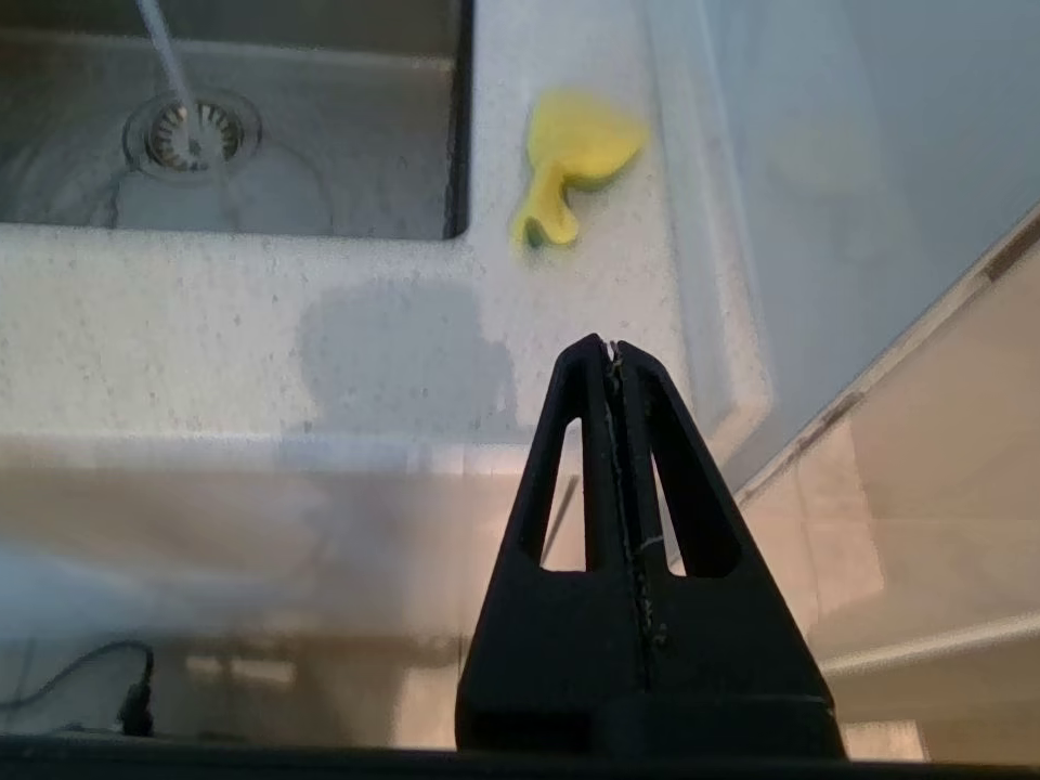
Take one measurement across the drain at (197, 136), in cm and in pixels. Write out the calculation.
True span ≈ 11.2 cm
Endpoints: (123, 140), (259, 134)
Span in pixels = √((259 − 123)² + (140 − 134)²) = 136 px
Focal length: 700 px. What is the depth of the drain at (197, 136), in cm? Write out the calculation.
Distance from the camera = focal length × true span / span in pixels = 700 × 11.2 / 136 = 57.6 cm
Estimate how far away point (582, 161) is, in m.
0.321
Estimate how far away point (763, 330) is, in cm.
27.3
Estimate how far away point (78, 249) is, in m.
0.313
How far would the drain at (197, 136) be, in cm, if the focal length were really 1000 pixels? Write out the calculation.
Distance from the camera = focal length × true span / span in pixels = 1000 × 11.2 / 136 = 82.4 cm
